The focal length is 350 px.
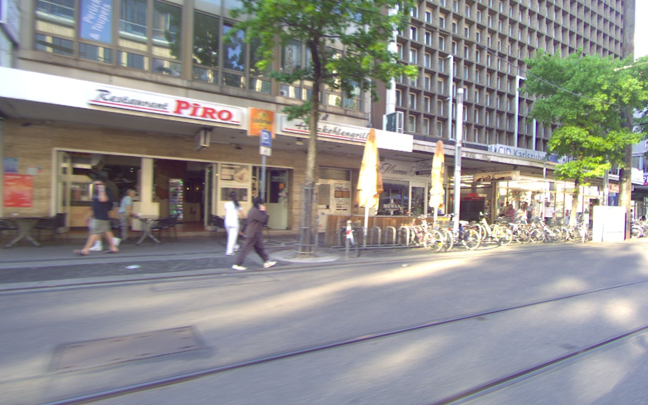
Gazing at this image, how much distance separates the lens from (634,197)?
1880 inches

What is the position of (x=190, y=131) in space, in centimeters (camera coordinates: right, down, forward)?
(-427, -219, 1151)

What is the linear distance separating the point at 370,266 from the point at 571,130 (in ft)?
40.1

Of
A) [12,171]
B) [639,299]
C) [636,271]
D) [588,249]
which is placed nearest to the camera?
[639,299]

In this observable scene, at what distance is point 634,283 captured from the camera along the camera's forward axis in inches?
291

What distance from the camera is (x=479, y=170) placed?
1882cm

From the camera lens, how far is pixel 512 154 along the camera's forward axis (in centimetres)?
1638

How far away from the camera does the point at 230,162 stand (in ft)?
41.5

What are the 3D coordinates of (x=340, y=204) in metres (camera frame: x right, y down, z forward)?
(0.76, 0.10, 15.52)

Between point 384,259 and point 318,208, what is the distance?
20.5 ft

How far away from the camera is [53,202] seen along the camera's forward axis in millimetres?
10236

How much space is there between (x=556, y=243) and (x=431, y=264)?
342 inches

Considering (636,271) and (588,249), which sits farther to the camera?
(588,249)

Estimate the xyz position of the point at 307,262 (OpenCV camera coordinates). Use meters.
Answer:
(-0.39, 1.37, 8.40)

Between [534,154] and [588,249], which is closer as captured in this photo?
[588,249]

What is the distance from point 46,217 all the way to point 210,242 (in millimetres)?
4463

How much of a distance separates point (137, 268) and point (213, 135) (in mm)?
5578

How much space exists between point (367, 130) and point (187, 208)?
11.0 metres

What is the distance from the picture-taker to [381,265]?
8.27 m

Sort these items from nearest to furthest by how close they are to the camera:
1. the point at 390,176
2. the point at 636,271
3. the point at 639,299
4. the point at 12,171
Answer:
1. the point at 639,299
2. the point at 636,271
3. the point at 12,171
4. the point at 390,176

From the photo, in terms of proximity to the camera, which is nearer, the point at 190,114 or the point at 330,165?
the point at 190,114

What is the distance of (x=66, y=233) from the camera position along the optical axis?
1024 centimetres

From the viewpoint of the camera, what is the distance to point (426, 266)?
8377 millimetres
